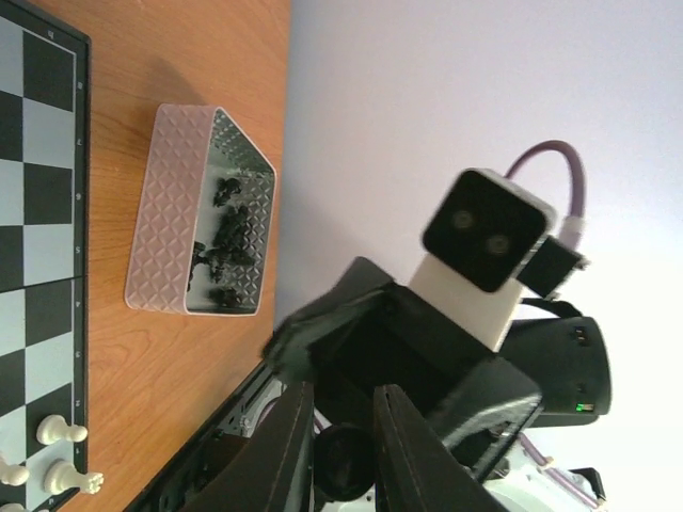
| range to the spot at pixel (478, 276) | 180 millimeters |
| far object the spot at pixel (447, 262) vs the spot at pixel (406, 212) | the spot at pixel (406, 212) |
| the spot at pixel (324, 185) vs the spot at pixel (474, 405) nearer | the spot at pixel (474, 405) |
